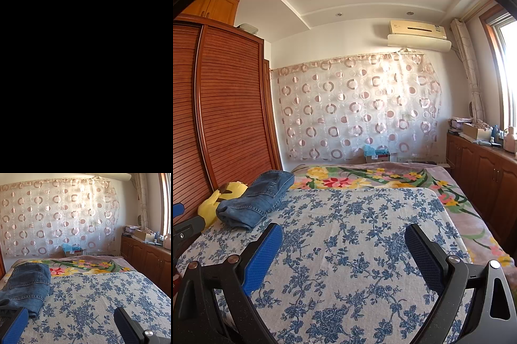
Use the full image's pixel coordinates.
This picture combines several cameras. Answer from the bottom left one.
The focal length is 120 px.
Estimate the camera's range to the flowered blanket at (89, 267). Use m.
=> Roughly 1.275 m.
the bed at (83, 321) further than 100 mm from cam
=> yes
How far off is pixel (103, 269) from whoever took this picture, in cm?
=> Around 125.5 cm.
